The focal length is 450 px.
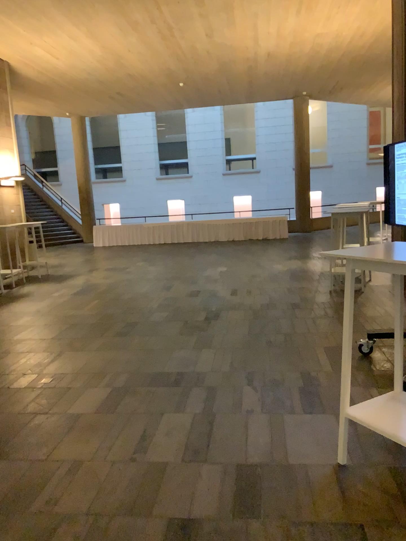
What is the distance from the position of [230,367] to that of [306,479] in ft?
5.44

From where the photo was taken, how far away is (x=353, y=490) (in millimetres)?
2242

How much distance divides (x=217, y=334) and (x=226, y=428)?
205cm

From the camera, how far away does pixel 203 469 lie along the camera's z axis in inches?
97.9

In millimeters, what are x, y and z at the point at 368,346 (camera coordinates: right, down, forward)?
(1485, 735, 4020)

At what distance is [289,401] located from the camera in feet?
10.6

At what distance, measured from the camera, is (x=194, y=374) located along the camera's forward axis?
152 inches

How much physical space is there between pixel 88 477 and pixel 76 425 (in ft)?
2.12

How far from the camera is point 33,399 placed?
351cm

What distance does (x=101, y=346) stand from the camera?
465 cm

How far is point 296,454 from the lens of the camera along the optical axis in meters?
2.58

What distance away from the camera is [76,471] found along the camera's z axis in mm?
2545

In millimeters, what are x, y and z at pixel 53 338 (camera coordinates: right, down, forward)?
(-1649, 814, 4961)

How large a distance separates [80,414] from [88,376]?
70cm

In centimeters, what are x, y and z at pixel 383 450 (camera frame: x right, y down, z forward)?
(101, 104, 251)

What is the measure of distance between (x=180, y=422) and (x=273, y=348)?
1.60 meters

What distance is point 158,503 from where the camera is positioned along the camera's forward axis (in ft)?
7.35

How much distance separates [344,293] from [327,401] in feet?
4.12
